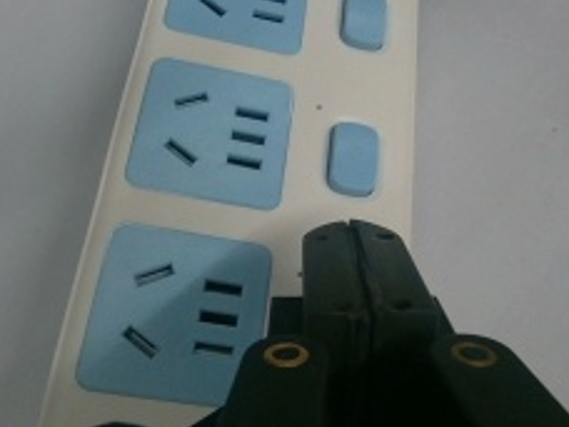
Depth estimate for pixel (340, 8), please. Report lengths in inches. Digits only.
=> 5.8
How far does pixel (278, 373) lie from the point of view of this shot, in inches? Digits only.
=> 2.6
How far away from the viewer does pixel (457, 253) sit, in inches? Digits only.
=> 6.3
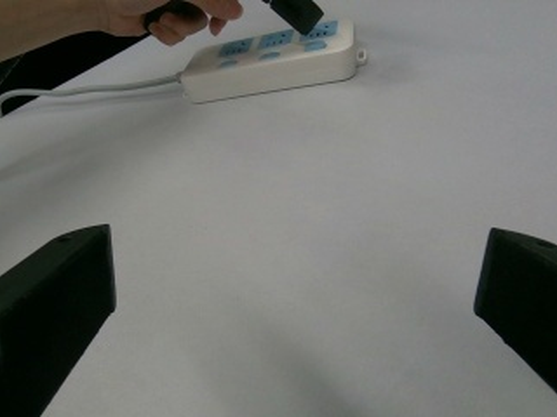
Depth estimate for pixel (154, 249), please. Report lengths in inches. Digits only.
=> 9.8
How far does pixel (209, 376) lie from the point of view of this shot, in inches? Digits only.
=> 7.1
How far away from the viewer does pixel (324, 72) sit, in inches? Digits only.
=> 12.7
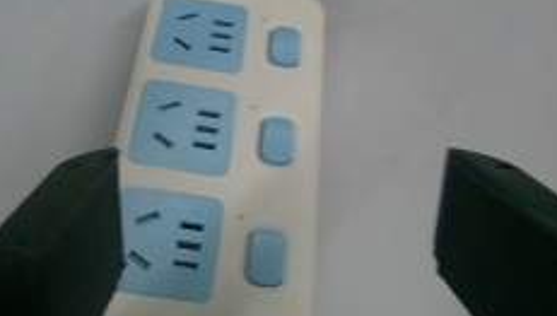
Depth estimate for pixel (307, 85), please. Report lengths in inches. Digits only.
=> 8.0
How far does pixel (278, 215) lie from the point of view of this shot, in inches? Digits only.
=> 7.0
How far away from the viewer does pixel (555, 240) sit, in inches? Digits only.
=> 2.9
